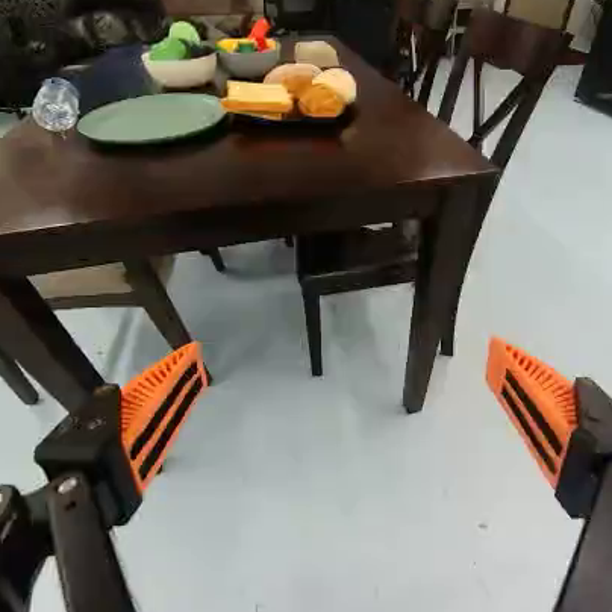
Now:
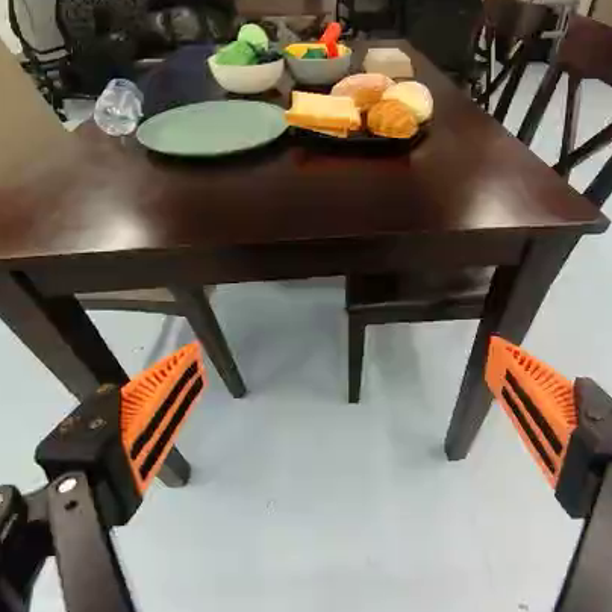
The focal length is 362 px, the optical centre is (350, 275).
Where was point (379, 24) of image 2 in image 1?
[309, 25]
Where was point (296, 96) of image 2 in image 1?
[231, 85]
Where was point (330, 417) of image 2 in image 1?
[296, 391]
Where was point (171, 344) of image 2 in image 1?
[131, 342]
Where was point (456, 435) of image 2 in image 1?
[412, 389]
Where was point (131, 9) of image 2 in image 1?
[49, 17]
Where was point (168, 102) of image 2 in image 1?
[105, 99]
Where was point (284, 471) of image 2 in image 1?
[256, 445]
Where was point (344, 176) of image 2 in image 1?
[282, 152]
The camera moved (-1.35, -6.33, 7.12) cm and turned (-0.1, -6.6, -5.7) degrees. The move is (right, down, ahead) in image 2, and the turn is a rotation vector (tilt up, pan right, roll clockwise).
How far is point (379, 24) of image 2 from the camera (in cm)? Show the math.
Same point in image 1: (309, 25)
Lens distortion: small
Corrected for the turn = (309, 25) rotated by (0.1, 6.6, 5.7) degrees = (376, 24)
Disparity in x = 376 - 379 = -3 px, too small to triangulate
Estimated depth ~ 329.1 cm
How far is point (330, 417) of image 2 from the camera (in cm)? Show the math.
Same point in image 1: (296, 391)
Lens distortion: small
Corrected for the turn = (296, 391) rotated by (0.1, 6.6, 5.7) degrees = (327, 385)
Disparity in y = 385 - 417 = -32 px
Pixels from centre = 385 - 275 = 110 px
Depth = (focal length * move down - pixels from centre * move ahead) / disparity = (362 * (-6.33) - 110 * 7.12) / (-32) = (-2291.46 - 783.2) / (-32) = -3074.66 / (-32) = 96.1 cm
